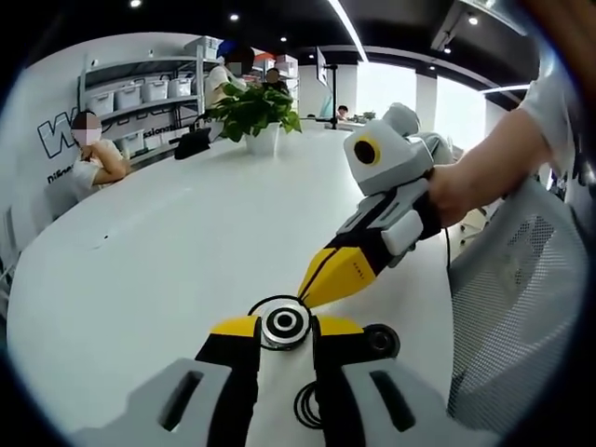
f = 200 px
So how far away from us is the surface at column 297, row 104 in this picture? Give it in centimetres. Roughly 409.7 cm from the viewpoint.
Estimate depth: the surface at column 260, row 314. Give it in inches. I'd estimate 7.1 in.
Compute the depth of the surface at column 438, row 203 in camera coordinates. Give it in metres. 0.154 m or so.
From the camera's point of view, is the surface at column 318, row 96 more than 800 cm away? no
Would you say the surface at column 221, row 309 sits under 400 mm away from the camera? yes
